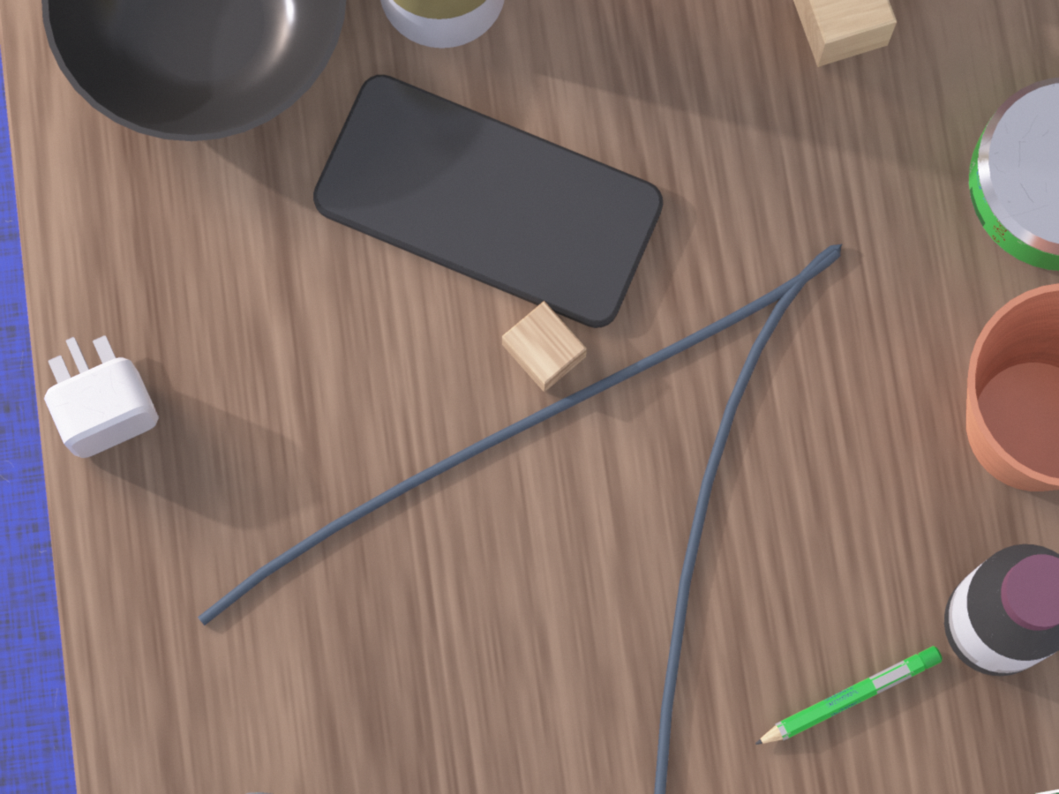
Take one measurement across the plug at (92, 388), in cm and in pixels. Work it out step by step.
Physical size ~ 5.3 cm
Opposite edges: (70, 338), (117, 444)
Size in pixels = sqrt((117 - 70)**2 + (444 - 338)**2) = 116 px
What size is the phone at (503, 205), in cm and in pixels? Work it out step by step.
Physical size ~ 15.2 cm
Opposite edges: (337, 137), (639, 262)
Size in pixels = sqrt((639 - 337)**2 + (262 - 137)**2) = 327 px
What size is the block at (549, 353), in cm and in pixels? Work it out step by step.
Physical size ~ 3.1 cm
Opposite edges: (521, 320), (566, 372)
Size in pixels = sqrt((566 - 521)**2 + (372 - 320)**2) = 69 px
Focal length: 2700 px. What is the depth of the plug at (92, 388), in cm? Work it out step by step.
Distance = focal length * physical size / size in pixels = 2700 * 5.3 / 116 = 123.4 cm
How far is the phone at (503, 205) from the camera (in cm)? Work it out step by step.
Distance = focal length * physical size / size in pixels = 2700 * 15.2 / 327 = 125.5 cm
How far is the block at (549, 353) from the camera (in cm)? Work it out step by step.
Distance = focal length * physical size / size in pixels = 2700 * 3.1 / 69 = 121.3 cm
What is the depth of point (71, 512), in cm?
122.5
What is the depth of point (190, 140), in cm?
121.7
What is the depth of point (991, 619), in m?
1.13
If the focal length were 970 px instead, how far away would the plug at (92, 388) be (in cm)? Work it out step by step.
Distance = focal length * physical size / size in pixels = 970 * 5.3 / 116 = 44.3 cm
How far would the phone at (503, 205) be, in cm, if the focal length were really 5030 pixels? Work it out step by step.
Distance = focal length * physical size / size in pixels = 5030 * 15.2 / 327 = 233.8 cm
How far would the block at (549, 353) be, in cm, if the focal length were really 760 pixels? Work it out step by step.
Distance = focal length * physical size / size in pixels = 760 * 3.1 / 69 = 34.1 cm
